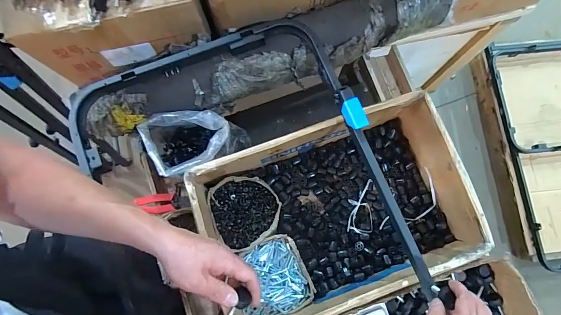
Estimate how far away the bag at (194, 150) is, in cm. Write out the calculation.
Opposite edges: (155, 168), (243, 130)
True size ≈ 21.5 cm
Apparent size = sqrt((243 - 155)^2 + (168 - 130)^2) = 96 px
Focal length ≈ 310 px
Distance from the camera = focal length * true size / apparent size = 310 * 21.5 / 96 = 69.4 cm
